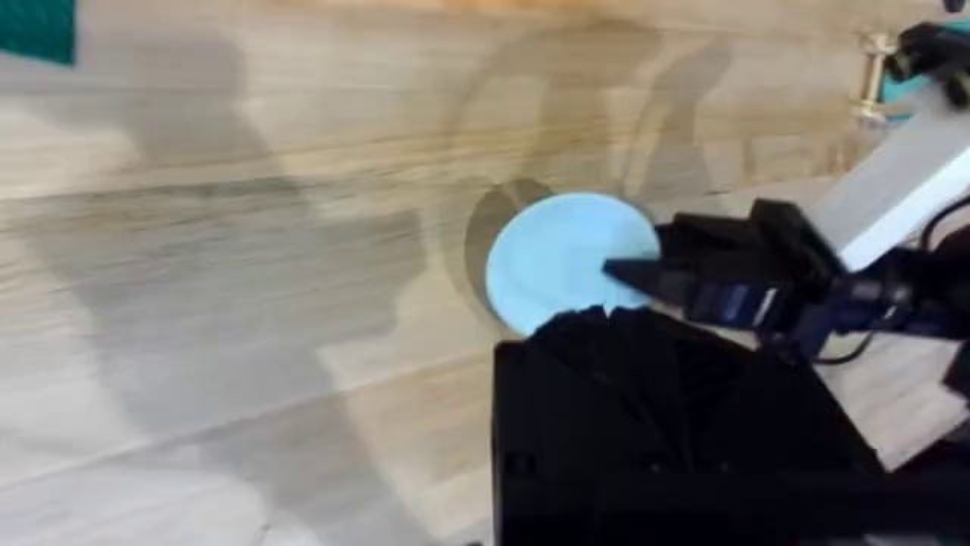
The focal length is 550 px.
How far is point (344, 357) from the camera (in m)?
0.352
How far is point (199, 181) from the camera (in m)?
0.292
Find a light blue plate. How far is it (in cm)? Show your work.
Pixel: (581, 228)
Edge pixels: (485, 279), (655, 236)
Span in pixels = sqrt((655 - 485)^2 + (279 - 236)^2) = 175 px
True span ≈ 11.5 cm
Distance = focal length * true span / span in pixels = 550 * 11.5 / 175 = 36.1 cm
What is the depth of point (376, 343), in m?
0.362
